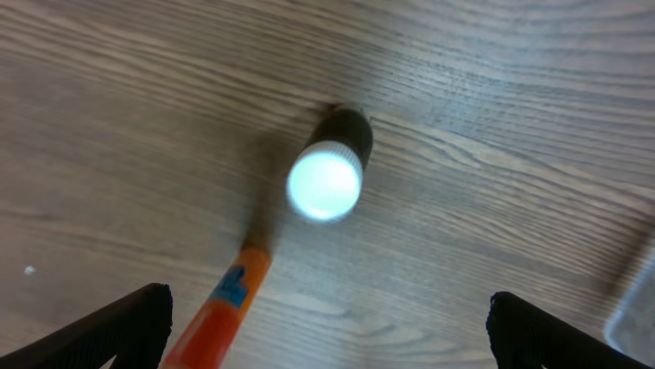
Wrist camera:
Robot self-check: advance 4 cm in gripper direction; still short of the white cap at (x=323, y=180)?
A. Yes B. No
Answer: A. Yes
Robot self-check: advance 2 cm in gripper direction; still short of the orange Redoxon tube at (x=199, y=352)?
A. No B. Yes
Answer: B. Yes
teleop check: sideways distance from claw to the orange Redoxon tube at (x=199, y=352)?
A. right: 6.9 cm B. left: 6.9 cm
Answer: B. left: 6.9 cm
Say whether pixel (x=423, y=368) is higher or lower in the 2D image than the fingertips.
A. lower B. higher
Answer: A. lower
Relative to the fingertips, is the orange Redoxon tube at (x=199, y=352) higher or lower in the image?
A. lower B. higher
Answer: A. lower
